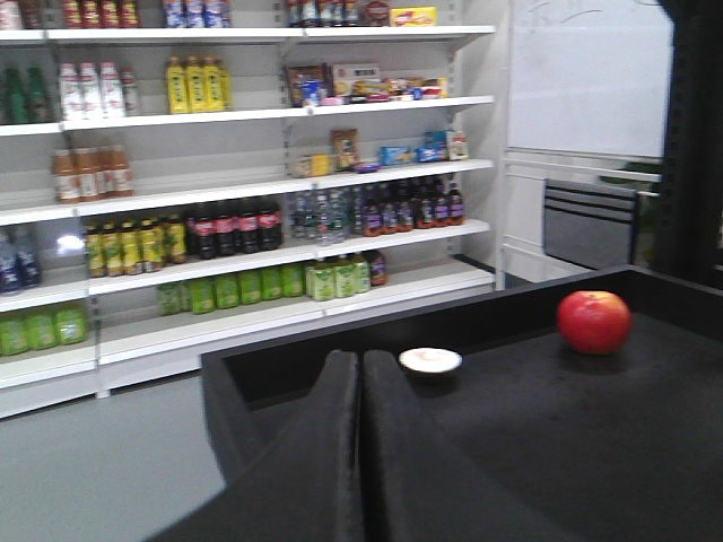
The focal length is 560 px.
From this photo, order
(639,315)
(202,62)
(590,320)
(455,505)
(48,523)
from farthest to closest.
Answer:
(202,62) → (48,523) → (639,315) → (590,320) → (455,505)

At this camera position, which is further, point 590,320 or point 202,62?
point 202,62

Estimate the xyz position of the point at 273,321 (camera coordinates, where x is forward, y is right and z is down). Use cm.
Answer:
(237.5, -35.7, 28.6)

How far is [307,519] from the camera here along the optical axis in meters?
0.06

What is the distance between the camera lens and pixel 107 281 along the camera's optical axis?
7.114 ft

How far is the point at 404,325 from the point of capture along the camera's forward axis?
0.78 metres

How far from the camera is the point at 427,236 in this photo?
2.62 m

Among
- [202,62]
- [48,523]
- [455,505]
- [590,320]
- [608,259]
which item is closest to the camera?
[455,505]

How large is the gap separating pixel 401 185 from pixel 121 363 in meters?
1.45

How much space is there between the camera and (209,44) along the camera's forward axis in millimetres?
2328

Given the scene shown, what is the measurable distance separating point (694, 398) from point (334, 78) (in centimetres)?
218.8

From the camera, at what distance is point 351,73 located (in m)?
2.60

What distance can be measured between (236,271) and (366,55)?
1178 millimetres

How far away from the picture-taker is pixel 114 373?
215.1cm

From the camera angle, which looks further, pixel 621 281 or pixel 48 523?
pixel 48 523

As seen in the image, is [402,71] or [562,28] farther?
[402,71]

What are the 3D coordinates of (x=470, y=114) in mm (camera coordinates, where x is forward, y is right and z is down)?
(2933, 590, -732)

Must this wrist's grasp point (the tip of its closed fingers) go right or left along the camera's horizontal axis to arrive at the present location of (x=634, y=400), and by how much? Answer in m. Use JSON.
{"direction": "right", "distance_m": 0.332}

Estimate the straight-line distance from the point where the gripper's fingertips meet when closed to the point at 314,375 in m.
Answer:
0.63

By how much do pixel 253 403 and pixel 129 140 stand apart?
6.334 ft

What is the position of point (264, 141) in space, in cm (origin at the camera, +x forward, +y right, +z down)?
(256.8, -42.6, -51.7)

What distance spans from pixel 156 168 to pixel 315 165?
675 millimetres

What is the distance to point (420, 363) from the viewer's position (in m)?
0.73

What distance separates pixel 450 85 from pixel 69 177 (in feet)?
6.12

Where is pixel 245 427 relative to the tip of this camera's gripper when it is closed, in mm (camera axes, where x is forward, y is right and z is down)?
(419, -108, 137)

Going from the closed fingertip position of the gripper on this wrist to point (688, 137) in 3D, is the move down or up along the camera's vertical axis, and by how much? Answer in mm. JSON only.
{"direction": "up", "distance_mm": 208}

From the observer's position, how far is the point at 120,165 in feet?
7.24
